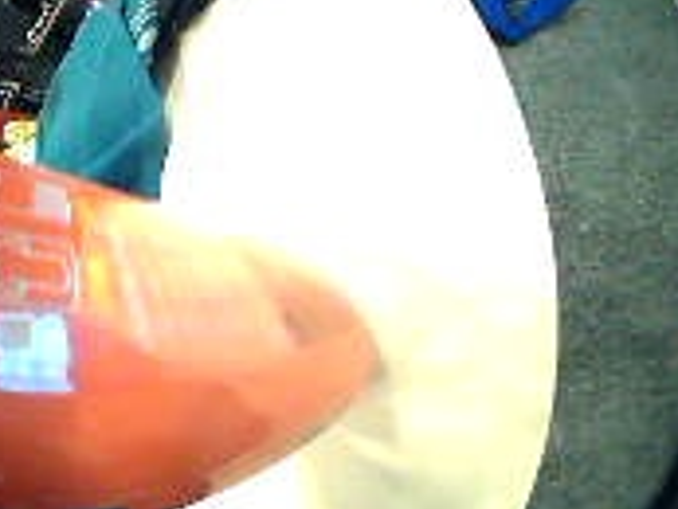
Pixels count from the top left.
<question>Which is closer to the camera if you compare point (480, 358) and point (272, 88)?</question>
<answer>point (480, 358)</answer>
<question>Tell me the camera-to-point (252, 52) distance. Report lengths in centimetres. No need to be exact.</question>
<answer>15</answer>
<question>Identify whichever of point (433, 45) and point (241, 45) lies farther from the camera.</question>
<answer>point (241, 45)</answer>
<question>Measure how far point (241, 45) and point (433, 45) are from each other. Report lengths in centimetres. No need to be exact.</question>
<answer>13</answer>
